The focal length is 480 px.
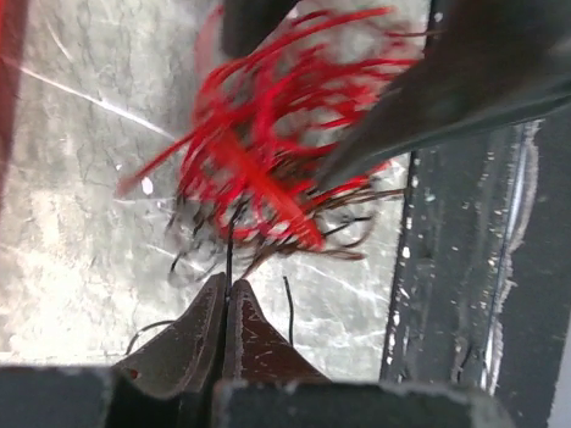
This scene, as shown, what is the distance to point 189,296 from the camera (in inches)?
9.26

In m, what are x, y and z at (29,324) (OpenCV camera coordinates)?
(-0.121, 0.053, 0.216)

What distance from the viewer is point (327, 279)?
25.5cm

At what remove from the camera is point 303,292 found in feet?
0.827

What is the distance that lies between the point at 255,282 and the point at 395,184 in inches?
3.53

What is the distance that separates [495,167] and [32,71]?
23.7 centimetres

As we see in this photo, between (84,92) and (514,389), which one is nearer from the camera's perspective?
(84,92)

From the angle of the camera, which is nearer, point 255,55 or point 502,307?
point 255,55

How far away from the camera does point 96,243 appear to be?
0.219 meters

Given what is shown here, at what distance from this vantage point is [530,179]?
0.275m

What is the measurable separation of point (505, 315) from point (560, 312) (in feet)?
0.128

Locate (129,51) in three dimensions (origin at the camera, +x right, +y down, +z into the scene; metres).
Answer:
(-0.069, -0.072, 0.210)

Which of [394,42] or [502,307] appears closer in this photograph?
[394,42]

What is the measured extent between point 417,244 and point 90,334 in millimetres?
177

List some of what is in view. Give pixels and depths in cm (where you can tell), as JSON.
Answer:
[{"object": "table", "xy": [82, 144], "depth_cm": 21.0}, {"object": "cables", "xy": [272, 144]}]

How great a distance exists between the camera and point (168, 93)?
0.218m

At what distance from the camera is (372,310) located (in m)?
0.266

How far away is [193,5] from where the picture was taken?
0.215 meters
